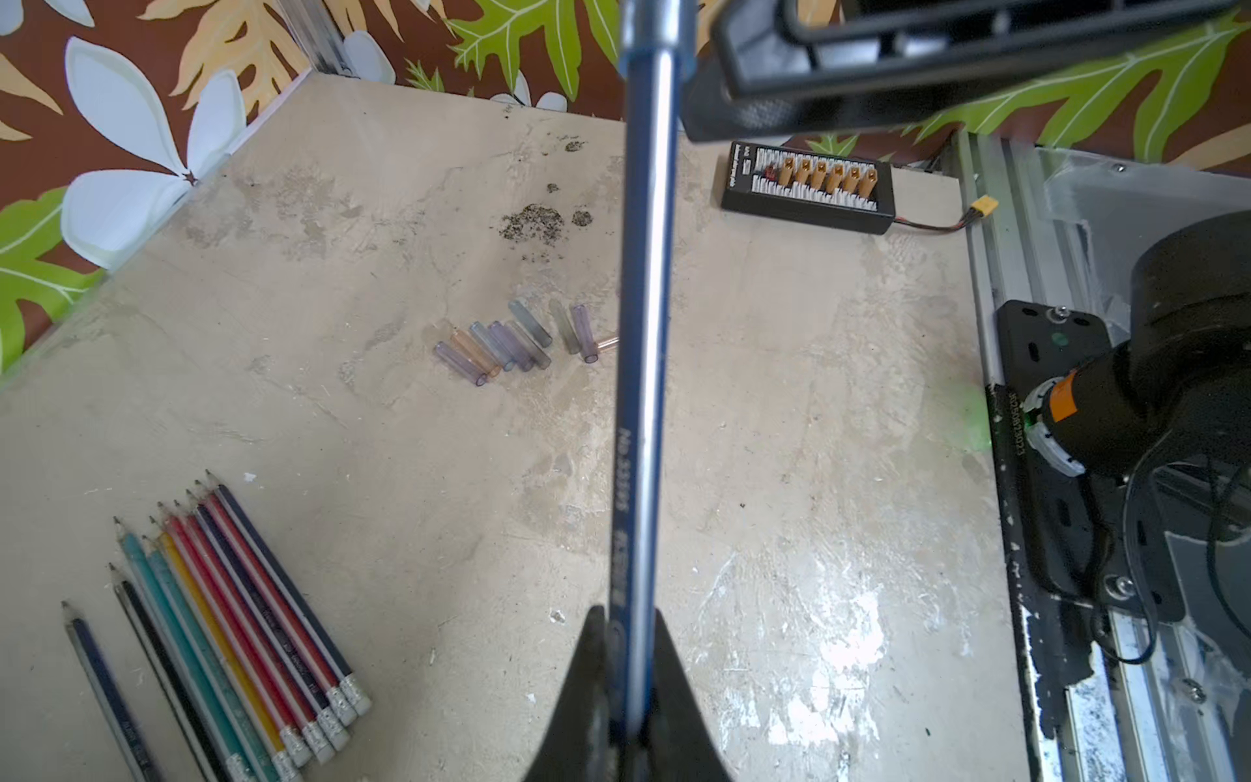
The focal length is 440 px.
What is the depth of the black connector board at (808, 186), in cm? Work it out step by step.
Real span ~ 14.2 cm
Endpoints: (727, 174), (893, 200)
Span in pixels = sqrt((893 - 727)**2 + (200 - 174)**2) = 168 px
Distance = focal length * real span / span in pixels = 440 * 14.2 / 168 = 37.2 cm
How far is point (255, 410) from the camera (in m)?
0.315
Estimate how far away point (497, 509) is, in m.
0.281
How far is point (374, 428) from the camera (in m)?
0.307
